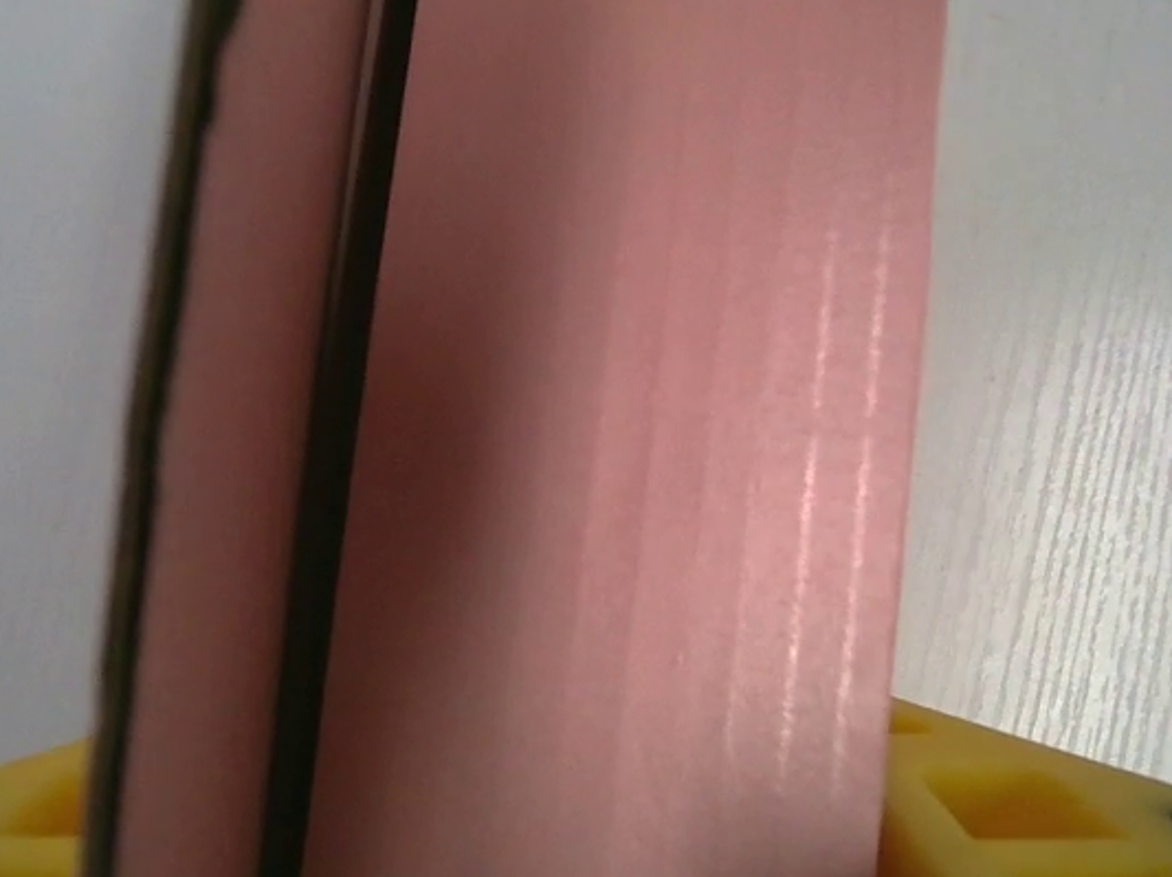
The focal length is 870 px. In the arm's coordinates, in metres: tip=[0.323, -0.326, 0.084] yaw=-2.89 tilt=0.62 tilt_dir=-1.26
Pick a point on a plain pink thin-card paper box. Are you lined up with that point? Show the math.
Plain pink thin-card paper box: at (627, 423)
Where the gripper would land, going straight down: (570, 719)
Gap right in the image ≈ 0.005 m
Gap up in the image ≈ 0.029 m
Image right, in the arm's axes = (cos(yaw), sin(yaw)) = (cos(-2.89), sin(-2.89)) = (-0.969, -0.249)
Image up, in the arm's axes = (-sin(yaw), cos(yaw)) = (0.249, -0.969)
Move = gap right * image right + gap up * image up = 0.005 * (-0.969, -0.249) + 0.029 * (0.249, -0.969) = (0.002, -0.029) m
Target = tip + move = (0.323, -0.326) + (0.002, -0.029) = (0.325, -0.355) m
Length of the move = sqrt(0.002^2 + (-0.029)^2) = 0.029 m
Lined up (within 0.02 m)? 0.029 >= 0.02, so no
